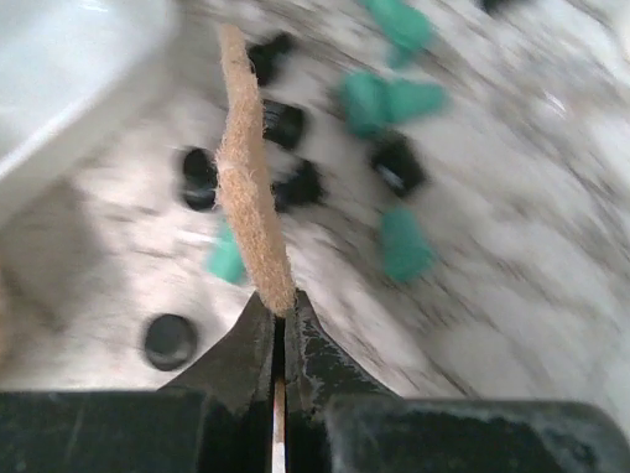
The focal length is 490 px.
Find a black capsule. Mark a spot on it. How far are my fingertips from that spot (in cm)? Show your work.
Where the fingertips would meet: pixel (270, 304), depth ≈ 14.9 cm
Black capsule: pixel (267, 56), depth ≈ 36.3 cm
Ahead = object depth − fingertip depth = 36.3 − 14.9 = 21.4 cm
Right of the fingertips ≈ -1.0 cm
Down from the fingertips ≈ -15.9 cm
Straight-line distance = √(ahead² + right² + down²) = √(21.4² + (-1.0)² + (-15.9)²) = 26.7 cm
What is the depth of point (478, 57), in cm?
41.2
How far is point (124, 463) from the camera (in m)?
0.031
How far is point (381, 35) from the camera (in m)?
0.414
